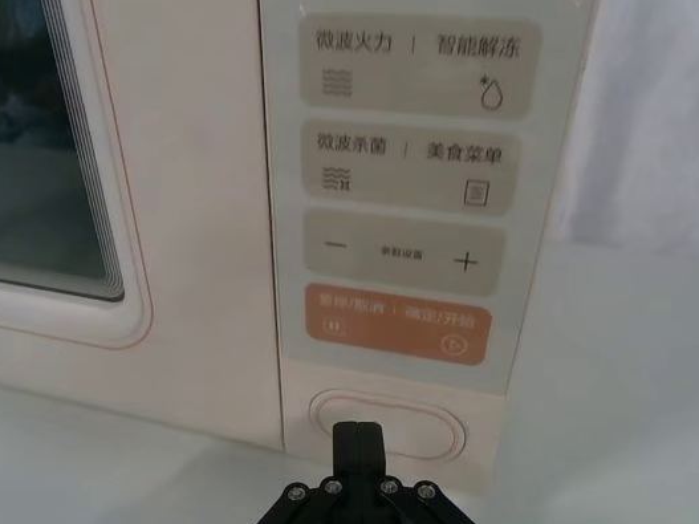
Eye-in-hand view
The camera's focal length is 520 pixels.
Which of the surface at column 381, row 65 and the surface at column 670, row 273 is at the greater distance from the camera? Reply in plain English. The surface at column 670, row 273 is further away.
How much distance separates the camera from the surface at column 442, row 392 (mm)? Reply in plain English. Close to 175 mm.
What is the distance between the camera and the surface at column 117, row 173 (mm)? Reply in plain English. Around 164 mm.
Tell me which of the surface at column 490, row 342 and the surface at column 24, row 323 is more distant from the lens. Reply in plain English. The surface at column 24, row 323 is the more distant one.
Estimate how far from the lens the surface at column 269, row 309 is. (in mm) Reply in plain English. That's 175 mm.
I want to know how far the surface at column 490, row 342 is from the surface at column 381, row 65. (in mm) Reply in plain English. About 88 mm, straight-line.
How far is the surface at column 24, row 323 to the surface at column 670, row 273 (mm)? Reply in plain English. About 390 mm apart.
